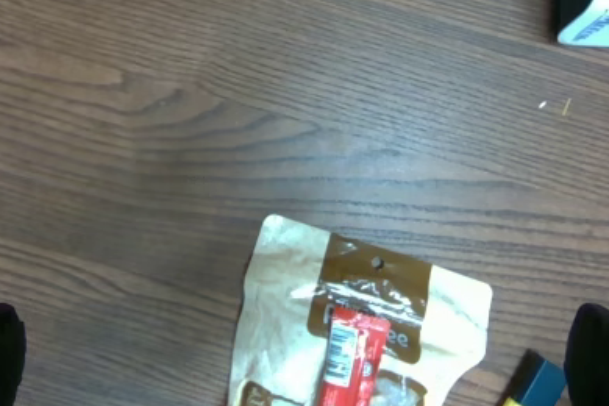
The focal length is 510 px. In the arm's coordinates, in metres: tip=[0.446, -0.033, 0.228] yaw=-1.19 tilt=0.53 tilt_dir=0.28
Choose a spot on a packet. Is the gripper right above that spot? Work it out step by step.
Packet: at (319, 272)
Going straight down, the gripper lands at: (266, 233)
Gap right in the image ≈ 0.034 m
Gap up in the image ≈ -0.023 m
Image right, in the arm's axes = (cos(yaw), sin(yaw)) = (cos(-1.19), sin(-1.19)) = (0.372, -0.928)
Image up, in the arm's axes = (-sin(yaw), cos(yaw)) = (0.928, 0.372)
Move = gap right * image right + gap up * image up = 0.034 * (0.372, -0.928) + (-0.023) * (0.928, 0.372) = (-0.009, -0.040) m
Goal = tip + move = (0.446, -0.033) + (-0.009, -0.040) = (0.437, -0.073) m
Distance to move = sqrt((-0.009)^2 + (-0.040)^2) = 0.041 m
Lined up (within 0.02 m)? 0.041 >= 0.02, so no
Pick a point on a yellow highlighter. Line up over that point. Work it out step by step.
Yellow highlighter: at (533, 397)
Going straight down, the gripper lands at: (266, 233)
Gap right in the image ≈ 0.168 m
Gap up in the image ≈ -0.101 m
Image right, in the arm's axes = (cos(yaw), sin(yaw)) = (cos(-1.19), sin(-1.19)) = (0.372, -0.928)
Image up, in the arm's axes = (-sin(yaw), cos(yaw)) = (0.928, 0.372)
Move = gap right * image right + gap up * image up = 0.168 * (0.372, -0.928) + (-0.101) * (0.928, 0.372) = (-0.031, -0.193) m
Goal = tip + move = (0.446, -0.033) + (-0.031, -0.193) = (0.415, -0.226) m
Distance to move = sqrt((-0.031)^2 + (-0.193)^2) = 0.195 m
Already lined up (within 0.02 m)? 0.195 >= 0.02, so no
